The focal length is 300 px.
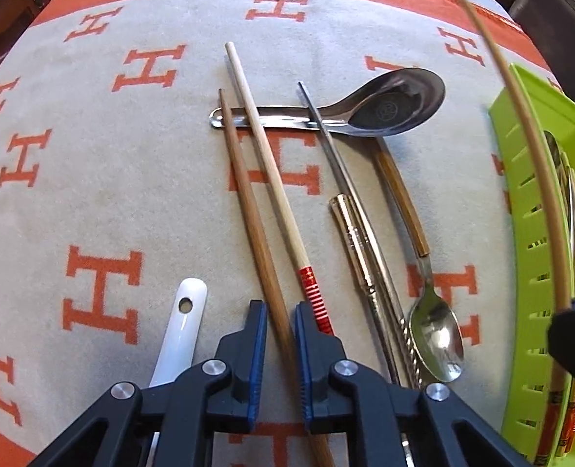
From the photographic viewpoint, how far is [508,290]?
142 mm

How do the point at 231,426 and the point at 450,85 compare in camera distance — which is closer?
the point at 231,426

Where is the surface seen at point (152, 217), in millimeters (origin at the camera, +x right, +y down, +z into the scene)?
(-66, -8, 137)

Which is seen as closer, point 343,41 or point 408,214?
point 408,214

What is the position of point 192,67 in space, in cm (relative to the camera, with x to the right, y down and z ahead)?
(-6.2, -10.9, 16.8)

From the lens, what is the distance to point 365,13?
20.4 cm

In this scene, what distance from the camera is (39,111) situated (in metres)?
0.152

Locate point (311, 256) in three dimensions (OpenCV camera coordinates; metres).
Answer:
(0.011, 0.011, 0.139)

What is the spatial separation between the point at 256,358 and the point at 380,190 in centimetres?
10.6

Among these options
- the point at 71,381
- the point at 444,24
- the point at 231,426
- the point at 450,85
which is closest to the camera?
the point at 231,426

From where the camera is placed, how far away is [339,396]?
7.3 centimetres

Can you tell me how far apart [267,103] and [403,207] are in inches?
3.75

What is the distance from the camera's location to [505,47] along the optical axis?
22.8 cm

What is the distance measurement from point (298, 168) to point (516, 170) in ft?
0.478

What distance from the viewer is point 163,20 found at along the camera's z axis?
18.4cm

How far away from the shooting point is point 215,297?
129 millimetres

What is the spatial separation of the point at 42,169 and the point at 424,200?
232 mm

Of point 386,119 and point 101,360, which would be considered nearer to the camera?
point 101,360

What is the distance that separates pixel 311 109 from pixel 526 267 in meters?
0.159

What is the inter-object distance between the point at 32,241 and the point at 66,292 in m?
0.042

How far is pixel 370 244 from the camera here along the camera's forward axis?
0.138 metres

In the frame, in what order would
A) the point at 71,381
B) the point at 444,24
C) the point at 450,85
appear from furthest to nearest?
1. the point at 444,24
2. the point at 450,85
3. the point at 71,381

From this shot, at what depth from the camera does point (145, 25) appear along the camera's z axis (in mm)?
182
